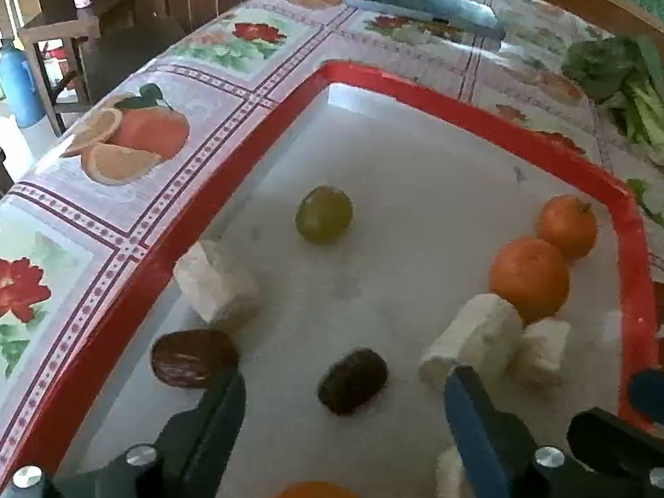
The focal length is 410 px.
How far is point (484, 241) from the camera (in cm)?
19.6
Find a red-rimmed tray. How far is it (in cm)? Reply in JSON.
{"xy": [484, 121], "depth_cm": 21.4}
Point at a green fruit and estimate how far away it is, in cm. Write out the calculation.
Location: (325, 215)
Opposite edges: (313, 244), (334, 187)
Span in the image = √((334 − 313)² + (244 − 187)²) = 61 px
Physical span ≈ 2.6 cm
Distance from the camera = focal length × physical span ÷ span in the image = 410 × 2.6 ÷ 61 = 17.5 cm
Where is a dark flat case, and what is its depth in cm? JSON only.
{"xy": [417, 4], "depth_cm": 34.0}
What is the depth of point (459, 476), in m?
0.111
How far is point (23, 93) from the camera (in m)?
1.089
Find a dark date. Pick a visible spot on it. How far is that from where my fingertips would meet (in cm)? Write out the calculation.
Where the fingertips would meet: pixel (343, 374), depth ≈ 13.1 cm
Dark date: pixel (354, 381), depth ≈ 13.7 cm
Ahead = object depth − fingertip depth = 13.7 − 13.1 = 0.6 cm
Right of the fingertips ≈ 0.4 cm
Down from the fingertips ≈ 0.4 cm
Total distance = √(ahead² + right² + down²) = √(0.6² + 0.4² + 0.4²) = 0.8 cm
